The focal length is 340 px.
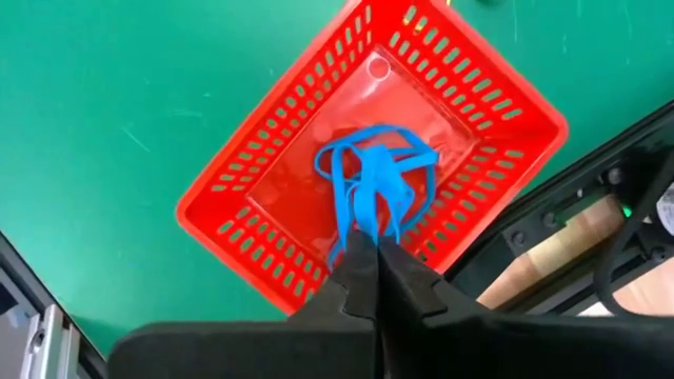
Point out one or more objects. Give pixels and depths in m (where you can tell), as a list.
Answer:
- red basket (226, 190): 0.180 m
- blue rubber band (369, 174)

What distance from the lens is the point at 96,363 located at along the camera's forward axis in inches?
8.74

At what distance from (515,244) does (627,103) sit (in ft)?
0.380

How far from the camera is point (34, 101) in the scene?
0.679ft

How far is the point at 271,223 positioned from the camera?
0.212 metres

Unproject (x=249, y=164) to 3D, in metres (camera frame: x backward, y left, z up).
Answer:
(-0.181, 0.048, 0.014)

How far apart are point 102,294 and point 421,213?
0.211 m

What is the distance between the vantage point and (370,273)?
3.11 inches

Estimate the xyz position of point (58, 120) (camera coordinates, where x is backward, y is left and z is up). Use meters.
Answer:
(-0.208, 0.173, 0.044)

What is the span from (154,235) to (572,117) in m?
0.271

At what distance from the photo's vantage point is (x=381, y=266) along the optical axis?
9.1 centimetres

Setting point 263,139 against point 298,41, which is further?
point 298,41

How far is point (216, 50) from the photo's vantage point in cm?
20.4

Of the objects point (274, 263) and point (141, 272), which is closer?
point (274, 263)

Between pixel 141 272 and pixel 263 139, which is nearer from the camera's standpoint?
pixel 263 139

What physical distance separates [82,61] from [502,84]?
23.6 centimetres

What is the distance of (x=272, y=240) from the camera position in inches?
7.84

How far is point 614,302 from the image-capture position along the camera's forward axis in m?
0.200
